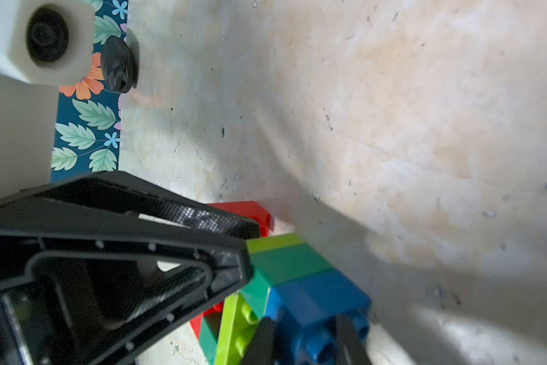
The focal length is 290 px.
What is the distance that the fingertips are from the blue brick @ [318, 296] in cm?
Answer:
1.2 cm
